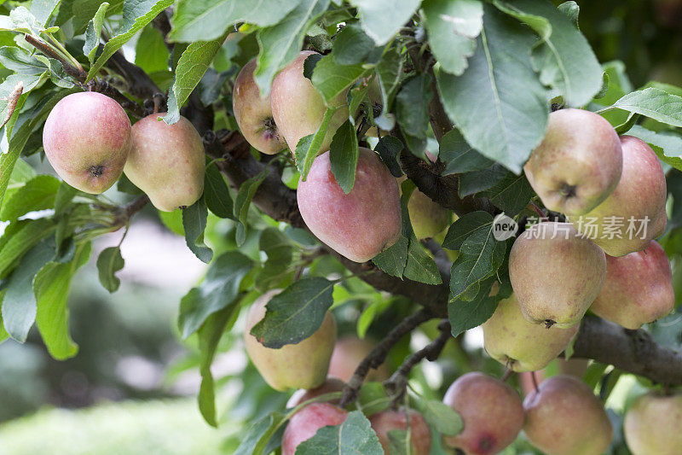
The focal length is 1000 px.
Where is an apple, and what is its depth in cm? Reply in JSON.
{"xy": [630, 204], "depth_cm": 60.5}
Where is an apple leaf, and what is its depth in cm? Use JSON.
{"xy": [57, 303], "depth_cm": 86.2}
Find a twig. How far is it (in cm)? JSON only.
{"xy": [382, 353], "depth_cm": 86.9}
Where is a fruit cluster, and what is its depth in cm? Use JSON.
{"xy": [124, 149], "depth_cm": 65.9}
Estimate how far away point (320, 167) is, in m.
0.637
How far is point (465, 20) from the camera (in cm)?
52.4
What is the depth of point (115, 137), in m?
0.645
